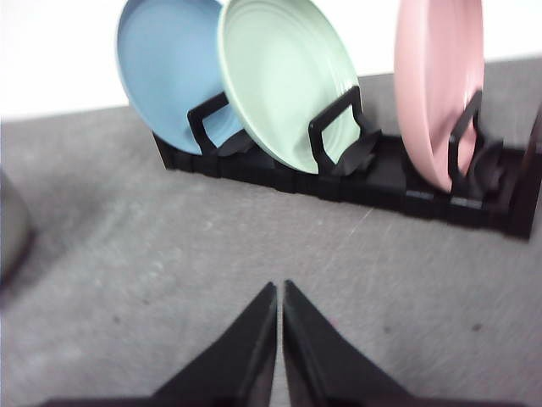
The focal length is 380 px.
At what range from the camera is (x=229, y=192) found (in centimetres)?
41.8

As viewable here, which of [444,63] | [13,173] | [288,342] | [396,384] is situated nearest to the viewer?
[396,384]

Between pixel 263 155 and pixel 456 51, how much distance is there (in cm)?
22.9

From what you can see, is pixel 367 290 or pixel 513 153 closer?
pixel 367 290

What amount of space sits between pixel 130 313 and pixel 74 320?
0.149 ft

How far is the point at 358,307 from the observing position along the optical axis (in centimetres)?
26.1

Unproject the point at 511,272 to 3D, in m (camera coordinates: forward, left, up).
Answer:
(0.264, -0.160, -0.048)

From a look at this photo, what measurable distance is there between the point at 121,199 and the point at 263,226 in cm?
19.2

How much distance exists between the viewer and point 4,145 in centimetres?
68.7

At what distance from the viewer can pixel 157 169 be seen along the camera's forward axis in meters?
0.499

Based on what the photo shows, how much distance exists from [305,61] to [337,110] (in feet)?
0.293

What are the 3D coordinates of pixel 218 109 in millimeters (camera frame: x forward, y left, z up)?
(462, 73, 112)

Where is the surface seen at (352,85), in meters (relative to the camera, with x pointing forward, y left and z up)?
(0.437, -0.085, 0.133)

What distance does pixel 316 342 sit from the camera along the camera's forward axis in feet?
0.281

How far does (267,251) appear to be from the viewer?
0.326 m

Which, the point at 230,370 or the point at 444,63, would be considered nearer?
the point at 230,370

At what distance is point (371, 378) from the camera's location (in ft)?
0.237

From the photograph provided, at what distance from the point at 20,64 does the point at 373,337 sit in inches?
33.61

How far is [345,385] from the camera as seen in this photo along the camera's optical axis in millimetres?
70

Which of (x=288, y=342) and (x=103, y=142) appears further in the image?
(x=103, y=142)

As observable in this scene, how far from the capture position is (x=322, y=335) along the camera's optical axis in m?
0.089

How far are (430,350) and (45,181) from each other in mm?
517

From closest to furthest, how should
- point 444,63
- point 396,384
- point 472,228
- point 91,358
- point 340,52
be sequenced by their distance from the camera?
point 396,384 < point 91,358 < point 472,228 < point 444,63 < point 340,52
